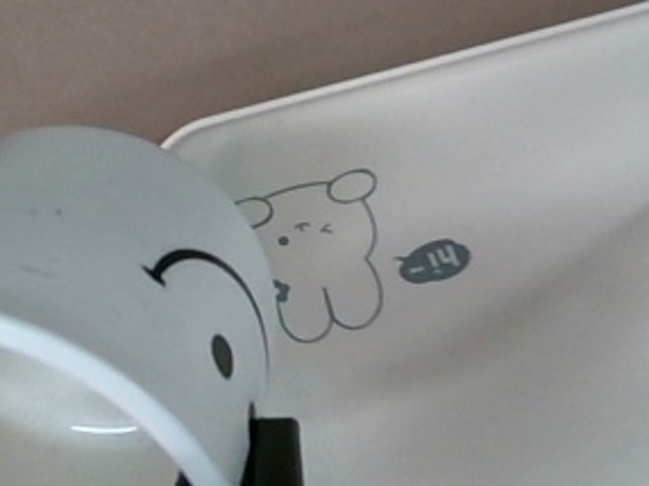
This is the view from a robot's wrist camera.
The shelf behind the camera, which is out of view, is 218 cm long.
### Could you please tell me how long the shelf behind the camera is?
It is 218 cm long.

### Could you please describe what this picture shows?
A pale cup-like object with a simple face drawn on it is seen close up above a white tray-like surface printed with a cartoon bear and a speech bubble.

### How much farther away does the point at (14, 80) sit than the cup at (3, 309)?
21.9 centimeters

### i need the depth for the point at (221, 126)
33.9 centimeters

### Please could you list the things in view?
There is a pale cup-like object with a face, a white tray with a bear drawing, a dark gripper-like part and a brownish surface.

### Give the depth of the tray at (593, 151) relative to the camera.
34.8 centimeters

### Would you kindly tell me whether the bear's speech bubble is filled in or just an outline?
The speech bubble is filled in with dark grey.

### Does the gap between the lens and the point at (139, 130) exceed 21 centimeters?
yes

